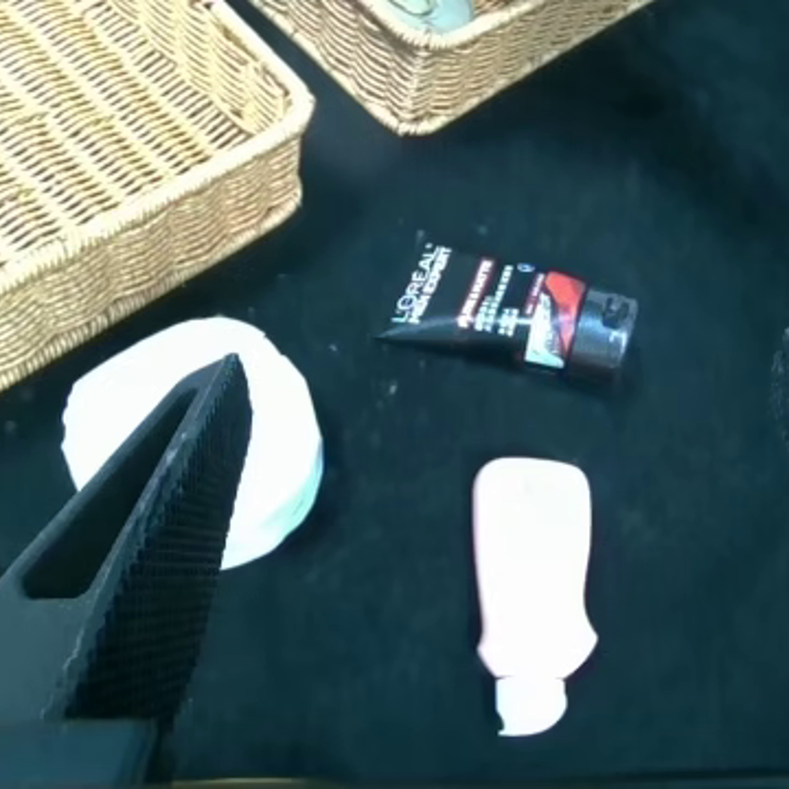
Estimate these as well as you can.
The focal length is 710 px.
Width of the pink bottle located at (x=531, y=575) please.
0.047 m
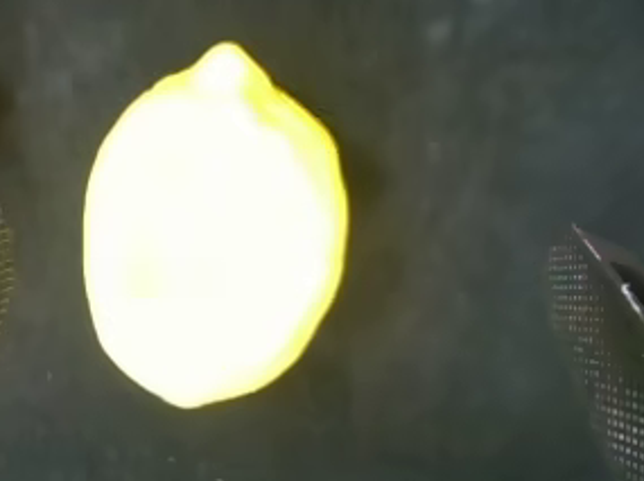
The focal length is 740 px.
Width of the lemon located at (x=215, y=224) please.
0.071 m
